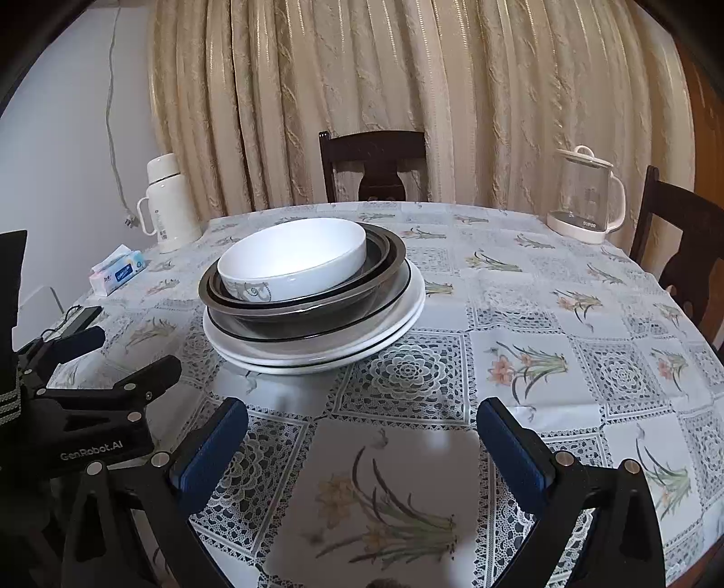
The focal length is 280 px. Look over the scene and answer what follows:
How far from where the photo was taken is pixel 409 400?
0.595 ft

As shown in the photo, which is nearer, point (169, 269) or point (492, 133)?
point (169, 269)

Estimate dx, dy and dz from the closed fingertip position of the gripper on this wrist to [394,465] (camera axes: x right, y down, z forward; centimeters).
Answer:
(1.6, 4.7, 1.4)

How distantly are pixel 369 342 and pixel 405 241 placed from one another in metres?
0.294

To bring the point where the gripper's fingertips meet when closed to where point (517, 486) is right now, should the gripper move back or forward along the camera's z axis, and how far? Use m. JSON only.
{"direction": "back", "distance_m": 0.063}

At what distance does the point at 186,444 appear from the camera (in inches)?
2.70

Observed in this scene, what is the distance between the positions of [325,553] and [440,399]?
0.400 ft

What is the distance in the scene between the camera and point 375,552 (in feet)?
0.331

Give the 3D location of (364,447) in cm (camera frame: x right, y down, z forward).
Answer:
(0.0, 7.7, 15.5)

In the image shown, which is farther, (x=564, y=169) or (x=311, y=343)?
(x=564, y=169)

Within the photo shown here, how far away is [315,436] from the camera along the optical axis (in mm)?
163

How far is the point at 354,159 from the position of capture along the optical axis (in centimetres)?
81.4

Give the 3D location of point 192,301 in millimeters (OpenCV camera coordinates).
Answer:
(-229, -22, 323)

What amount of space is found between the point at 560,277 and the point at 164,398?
471 mm

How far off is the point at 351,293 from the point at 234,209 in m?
1.019

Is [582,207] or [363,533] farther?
[582,207]

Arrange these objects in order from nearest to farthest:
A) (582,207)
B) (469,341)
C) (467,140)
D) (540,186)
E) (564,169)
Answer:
1. (469,341)
2. (564,169)
3. (582,207)
4. (467,140)
5. (540,186)

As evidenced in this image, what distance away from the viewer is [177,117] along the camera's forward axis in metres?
0.754

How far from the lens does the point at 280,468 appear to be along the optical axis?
14.4 centimetres

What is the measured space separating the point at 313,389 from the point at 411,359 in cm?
7.8

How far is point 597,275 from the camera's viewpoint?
0.310 metres

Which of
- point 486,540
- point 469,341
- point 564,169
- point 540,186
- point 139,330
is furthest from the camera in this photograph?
point 540,186

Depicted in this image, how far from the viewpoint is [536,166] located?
2.268ft

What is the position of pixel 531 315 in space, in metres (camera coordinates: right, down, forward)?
(0.170, -0.003, 0.248)

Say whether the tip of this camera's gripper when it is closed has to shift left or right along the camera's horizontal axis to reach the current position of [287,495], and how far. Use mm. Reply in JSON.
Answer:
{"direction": "left", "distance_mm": 44}

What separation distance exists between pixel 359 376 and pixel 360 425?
43 millimetres

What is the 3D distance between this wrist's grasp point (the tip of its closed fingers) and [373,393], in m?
0.062
